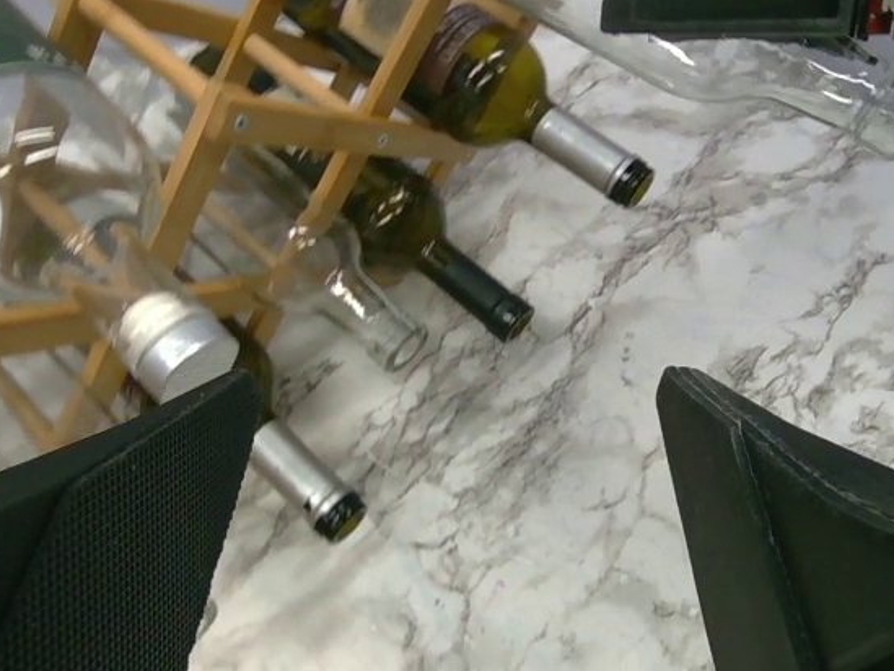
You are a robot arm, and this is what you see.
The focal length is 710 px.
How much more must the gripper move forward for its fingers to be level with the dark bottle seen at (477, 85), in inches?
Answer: Around 10.5 in to go.
